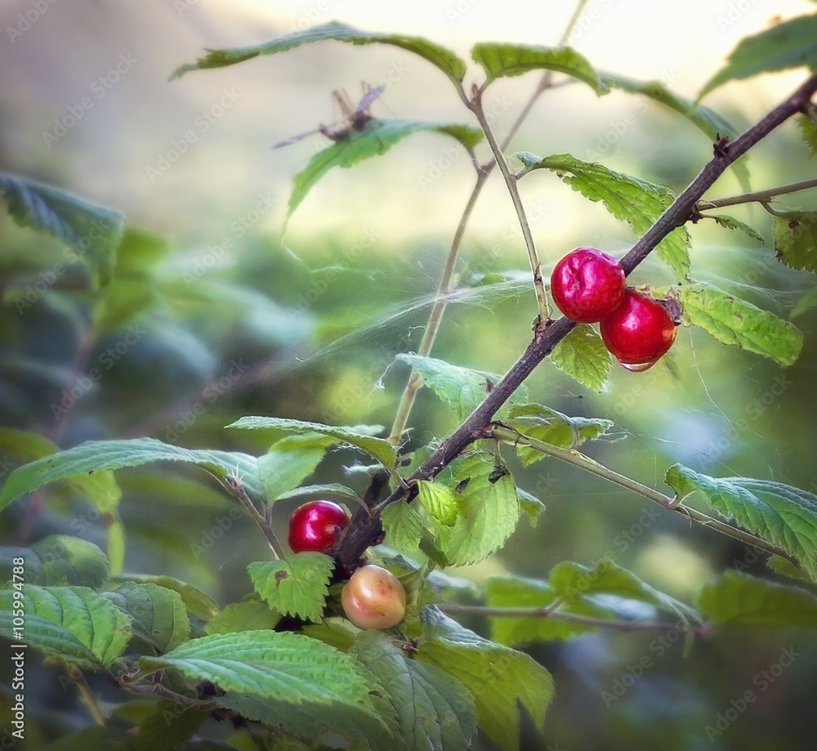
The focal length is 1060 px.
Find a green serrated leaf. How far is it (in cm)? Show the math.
Pixel: (341, 36)
Endpoints: (174, 73), (453, 53)
Size in pixels = sqrt((453 - 174)**2 + (73 - 53)**2) = 280 px
True size ~ 4.1 cm
Depth = focal length * true size / size in pixels = 1060 * 4.1 / 280 = 15.5 cm
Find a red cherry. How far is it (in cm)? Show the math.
Pixel: (638, 331)
Endpoints: (636, 370), (640, 292)
Size in pixels = sqrt((640 - 636)**2 + (370 - 292)**2) = 78 px
True size ~ 1.2 cm
Depth = focal length * true size / size in pixels = 1060 * 1.2 / 78 = 16.3 cm
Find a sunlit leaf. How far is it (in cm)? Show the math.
Pixel: (621, 200)
Endpoints: (523, 153), (688, 246)
Size in pixels = sqrt((688 - 523)**2 + (246 - 153)**2) = 189 px
True size ~ 2.9 cm
Depth = focal length * true size / size in pixels = 1060 * 2.9 / 189 = 16.3 cm
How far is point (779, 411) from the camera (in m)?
0.251
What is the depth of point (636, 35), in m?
0.272
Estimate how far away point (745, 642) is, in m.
0.275
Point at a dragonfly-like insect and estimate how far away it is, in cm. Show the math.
Pixel: (348, 119)
Endpoints: (273, 148), (385, 90)
Size in pixels = sqrt((385 - 273)**2 + (148 - 90)**2) = 126 px
True size ~ 2.4 cm
Depth = focal length * true size / size in pixels = 1060 * 2.4 / 126 = 20.2 cm
